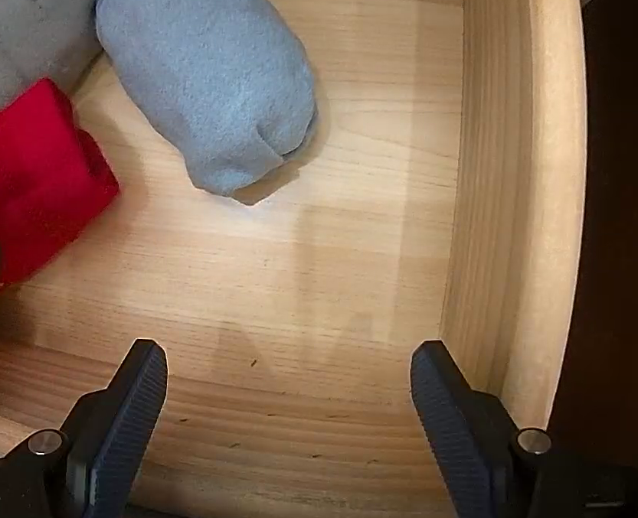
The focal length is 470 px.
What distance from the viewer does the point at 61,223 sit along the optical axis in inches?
5.35

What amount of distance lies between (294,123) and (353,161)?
0.035 metres

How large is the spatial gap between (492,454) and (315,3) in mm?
157

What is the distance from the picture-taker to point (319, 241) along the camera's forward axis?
0.164 m

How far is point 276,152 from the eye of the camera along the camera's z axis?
0.447 feet

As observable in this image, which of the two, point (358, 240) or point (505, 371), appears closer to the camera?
point (505, 371)

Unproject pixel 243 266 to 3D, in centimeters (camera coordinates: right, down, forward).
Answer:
(-2.7, 0.3, 16.5)

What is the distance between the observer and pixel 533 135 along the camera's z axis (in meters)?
0.104

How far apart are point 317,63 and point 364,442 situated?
13.0 centimetres

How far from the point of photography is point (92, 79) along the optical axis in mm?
162

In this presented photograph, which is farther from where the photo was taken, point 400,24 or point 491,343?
point 400,24

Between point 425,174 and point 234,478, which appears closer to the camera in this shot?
point 234,478

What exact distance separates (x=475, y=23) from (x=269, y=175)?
9.2 cm

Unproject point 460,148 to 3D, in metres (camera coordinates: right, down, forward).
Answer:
(0.050, -0.038, 0.159)

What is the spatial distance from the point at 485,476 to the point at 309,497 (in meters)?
0.058

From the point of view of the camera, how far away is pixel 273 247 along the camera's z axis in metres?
0.164

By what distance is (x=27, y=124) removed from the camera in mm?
120

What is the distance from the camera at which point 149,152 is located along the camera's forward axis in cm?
16.3

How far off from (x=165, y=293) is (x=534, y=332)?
0.407ft

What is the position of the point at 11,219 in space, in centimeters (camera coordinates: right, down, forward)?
(-9.5, -1.1, 12.3)

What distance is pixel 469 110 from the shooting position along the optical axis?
0.152 meters
